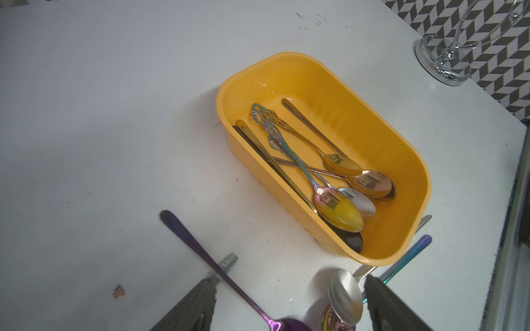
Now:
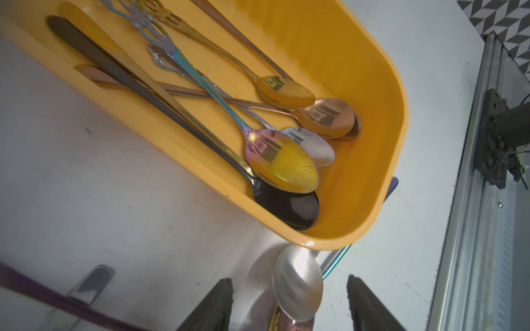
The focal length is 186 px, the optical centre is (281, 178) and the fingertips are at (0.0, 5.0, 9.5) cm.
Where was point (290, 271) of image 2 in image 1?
[339, 284]
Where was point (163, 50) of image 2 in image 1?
[276, 139]
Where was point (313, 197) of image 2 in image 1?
[359, 237]
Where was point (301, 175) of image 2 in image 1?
[351, 220]
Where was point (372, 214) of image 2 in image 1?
[399, 249]
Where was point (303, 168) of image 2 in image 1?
[353, 215]
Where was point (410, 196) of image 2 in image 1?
[445, 255]
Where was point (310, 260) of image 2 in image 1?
[353, 283]
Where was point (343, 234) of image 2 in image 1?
[379, 258]
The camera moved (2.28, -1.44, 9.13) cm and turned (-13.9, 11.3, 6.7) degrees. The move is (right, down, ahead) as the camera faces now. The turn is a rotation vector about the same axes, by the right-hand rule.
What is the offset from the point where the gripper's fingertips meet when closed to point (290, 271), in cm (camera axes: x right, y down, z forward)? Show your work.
In image 1: (339, 284)
Lens distortion: small, but non-square pixels can throw off triangulation
Estimated depth ≈ 13.4 cm
Right of the camera ≈ 0.6 cm
Down from the camera ≈ 6.3 cm
Offset = (right, down, depth) − fingertips = (0.6, 6.3, 13.4) − (0.0, 5.0, 9.5) = (0.6, 1.3, 3.9) cm
Between the fingers? no
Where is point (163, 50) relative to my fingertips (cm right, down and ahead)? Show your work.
In image 1: (276, 139)
Lens distortion: small
Corrected for the turn = (276, 139) rotated by (13.9, -11.3, -6.7) degrees = (228, 90)
Shift in x = 228 − 163 = 65 px
Pixels from centre = 228 − 281 = -53 px
Depth = (focal length × move right − pixels from centre × move ahead) / shift = (186 × 2.28 − (-53) × 9.13) / 65 = (424.08 − (-483.89)) / 65 = 907.97 / 65 = 14.0 cm
Right of the camera ≈ -8.9 cm
Down from the camera ≈ -9.0 cm
Offset = (right, down, depth) − fingertips = (-8.9, -9.0, 14.0) − (0.0, 5.0, 9.5) = (-8.9, -14.0, 4.5) cm
Between the fingers? no
